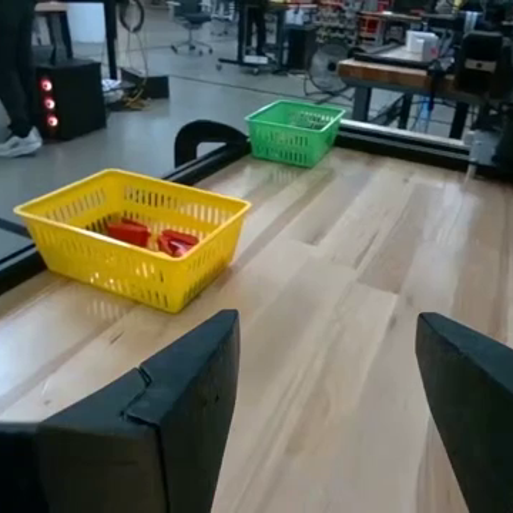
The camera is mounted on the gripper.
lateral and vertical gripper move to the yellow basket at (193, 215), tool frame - left 99 millimeters, then down 49 millimeters
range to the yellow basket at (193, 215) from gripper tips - 331 millimeters
